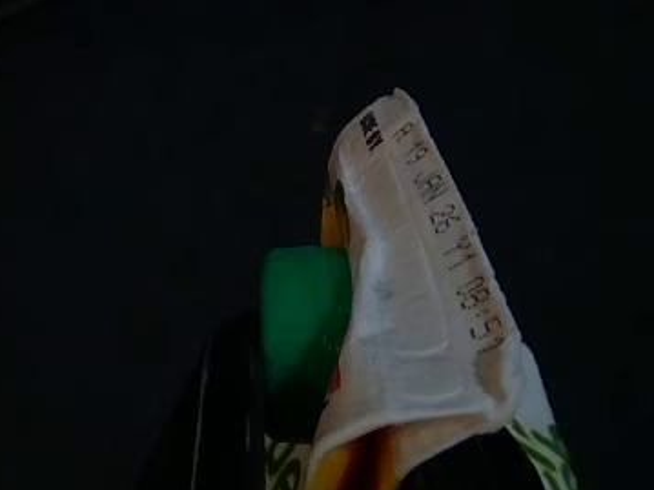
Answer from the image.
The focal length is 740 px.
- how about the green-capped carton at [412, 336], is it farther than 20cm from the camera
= no
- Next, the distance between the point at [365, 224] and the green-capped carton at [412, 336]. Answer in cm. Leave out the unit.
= 2.2
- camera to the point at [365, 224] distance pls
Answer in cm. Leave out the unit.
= 10.1
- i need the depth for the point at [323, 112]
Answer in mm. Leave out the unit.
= 749
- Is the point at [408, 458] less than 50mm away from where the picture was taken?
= no
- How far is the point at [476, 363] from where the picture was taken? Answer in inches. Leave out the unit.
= 3.1
